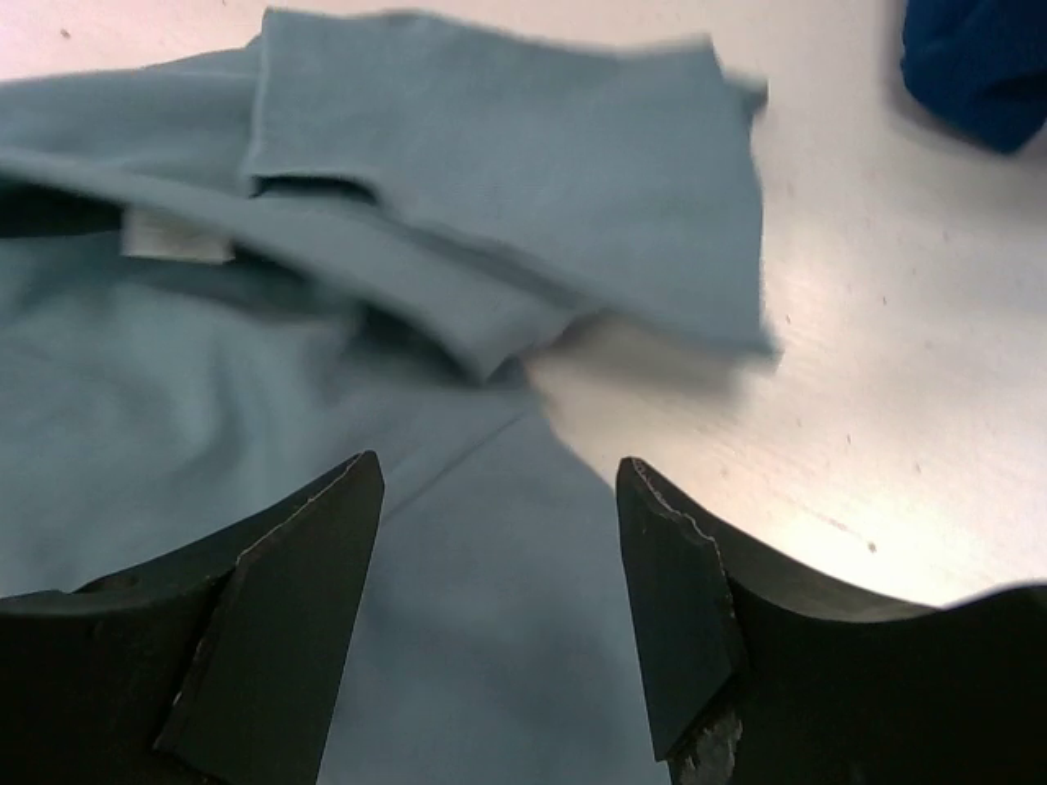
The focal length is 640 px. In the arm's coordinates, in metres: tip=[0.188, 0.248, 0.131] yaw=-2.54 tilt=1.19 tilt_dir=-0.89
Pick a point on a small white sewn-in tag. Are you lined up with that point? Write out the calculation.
Small white sewn-in tag: pixel (154, 236)
Going straight down, the gripper lands at: (557, 518)
Offset right in the image ≈ -0.166 m
Offset up in the image ≈ 0.117 m
Image right, in the arm's axes = (cos(yaw), sin(yaw)) = (cos(-2.54), sin(-2.54)) = (-0.824, -0.566)
Image up, in the arm's axes = (-sin(yaw), cos(yaw)) = (0.566, -0.824)
Move = offset right × image right + offset up × image up = -0.166 × (-0.824, -0.566) + 0.117 × (0.566, -0.824) = (0.203, -0.002) m
New position = tip + move = (0.188, 0.248) + (0.203, -0.002) = (0.391, 0.246) m
Distance to move = √(0.203² + (-0.002)²) = 0.203 m
Lined up (within 0.02 m)? 0.203 ≥ 0.02, so no
